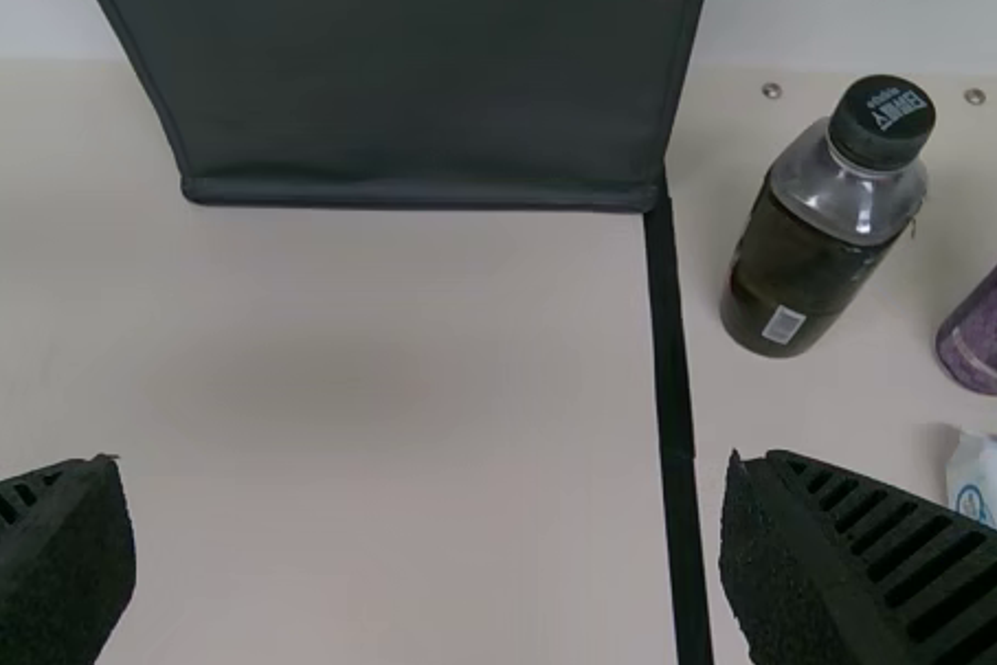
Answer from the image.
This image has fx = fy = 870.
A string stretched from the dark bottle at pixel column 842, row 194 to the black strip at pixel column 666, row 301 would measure 14 cm.
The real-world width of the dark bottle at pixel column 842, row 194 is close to 7 cm.
